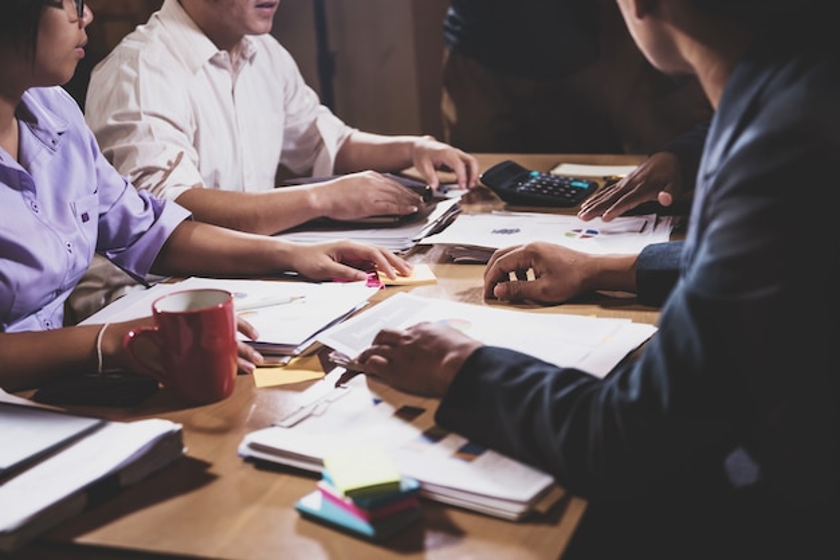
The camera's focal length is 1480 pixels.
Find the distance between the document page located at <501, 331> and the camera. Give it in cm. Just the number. 133.1
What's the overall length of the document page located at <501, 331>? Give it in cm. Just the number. 28.9
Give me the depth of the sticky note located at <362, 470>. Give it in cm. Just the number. 106.5
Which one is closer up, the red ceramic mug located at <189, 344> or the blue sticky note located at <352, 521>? blue sticky note
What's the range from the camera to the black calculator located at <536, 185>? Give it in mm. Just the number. 1917
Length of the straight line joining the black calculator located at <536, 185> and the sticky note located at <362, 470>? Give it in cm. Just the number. 91.1
